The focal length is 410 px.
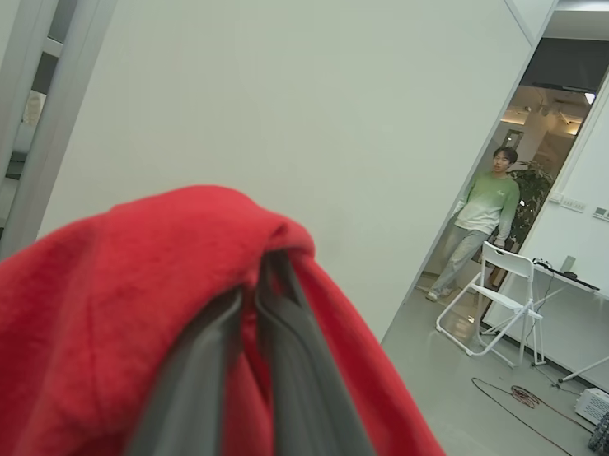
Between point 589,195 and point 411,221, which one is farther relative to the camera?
point 589,195

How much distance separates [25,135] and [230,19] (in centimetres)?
30.8

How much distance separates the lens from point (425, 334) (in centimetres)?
311.6

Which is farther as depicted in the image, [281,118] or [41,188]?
[281,118]

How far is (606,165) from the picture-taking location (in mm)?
3481

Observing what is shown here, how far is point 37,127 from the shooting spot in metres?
0.424

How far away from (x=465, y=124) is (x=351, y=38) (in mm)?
485

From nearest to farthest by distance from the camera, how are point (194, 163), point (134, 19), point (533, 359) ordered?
point (134, 19)
point (194, 163)
point (533, 359)

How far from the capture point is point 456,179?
1140mm

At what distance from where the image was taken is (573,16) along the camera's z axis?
133.16 inches

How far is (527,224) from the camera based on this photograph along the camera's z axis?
3837mm

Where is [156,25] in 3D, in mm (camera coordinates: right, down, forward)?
(-181, -254, 468)

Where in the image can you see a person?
(481, 219)

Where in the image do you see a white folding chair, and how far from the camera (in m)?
[498, 301], 3.186 m

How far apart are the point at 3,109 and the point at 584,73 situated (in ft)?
14.234

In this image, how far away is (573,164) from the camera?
3630 millimetres

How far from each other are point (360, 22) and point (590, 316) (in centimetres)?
351.6

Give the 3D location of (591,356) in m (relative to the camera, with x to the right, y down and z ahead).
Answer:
(2.099, 0.949, 3.346)

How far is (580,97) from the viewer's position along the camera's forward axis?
368.6cm
